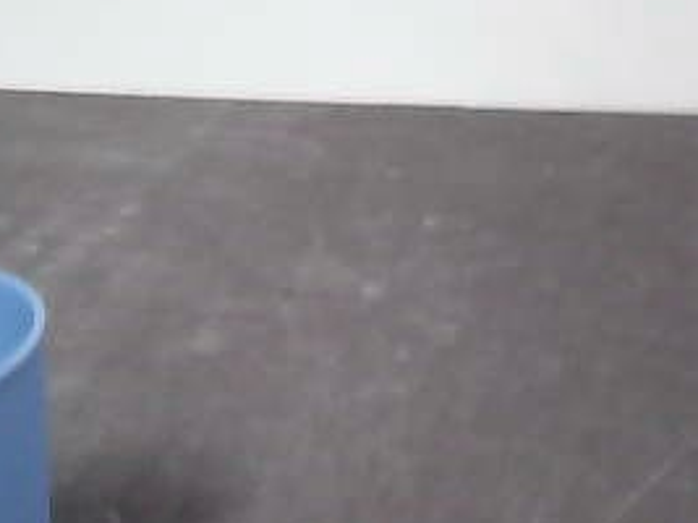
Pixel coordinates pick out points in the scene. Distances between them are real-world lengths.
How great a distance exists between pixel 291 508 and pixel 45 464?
114 mm

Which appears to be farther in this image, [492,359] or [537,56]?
[537,56]

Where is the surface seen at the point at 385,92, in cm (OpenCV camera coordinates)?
(2.4, -11.2, 79.6)

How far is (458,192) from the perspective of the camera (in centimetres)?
64.7

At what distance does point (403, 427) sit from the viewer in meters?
0.441

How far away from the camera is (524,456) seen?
42.2 centimetres

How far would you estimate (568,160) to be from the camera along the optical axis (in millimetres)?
683

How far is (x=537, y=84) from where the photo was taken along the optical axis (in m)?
0.776

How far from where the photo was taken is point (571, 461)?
1.376 ft

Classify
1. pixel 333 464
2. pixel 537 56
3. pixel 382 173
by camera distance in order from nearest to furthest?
pixel 333 464
pixel 382 173
pixel 537 56

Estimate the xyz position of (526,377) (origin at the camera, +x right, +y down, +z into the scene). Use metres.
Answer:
(0.071, 0.047, 0.471)

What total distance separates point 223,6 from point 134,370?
374mm

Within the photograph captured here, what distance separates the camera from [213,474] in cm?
41.5

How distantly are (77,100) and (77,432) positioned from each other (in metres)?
0.419

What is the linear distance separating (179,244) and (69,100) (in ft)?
0.860

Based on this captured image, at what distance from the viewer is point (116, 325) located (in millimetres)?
518

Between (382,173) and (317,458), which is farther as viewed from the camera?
(382,173)

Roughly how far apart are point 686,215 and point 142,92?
39.5cm

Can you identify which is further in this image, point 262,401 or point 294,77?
point 294,77

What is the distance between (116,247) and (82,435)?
0.172m

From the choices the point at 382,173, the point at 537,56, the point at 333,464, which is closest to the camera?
the point at 333,464

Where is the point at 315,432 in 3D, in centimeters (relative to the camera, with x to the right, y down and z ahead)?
(-1.3, 6.4, 43.8)

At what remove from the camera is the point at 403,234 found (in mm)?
602
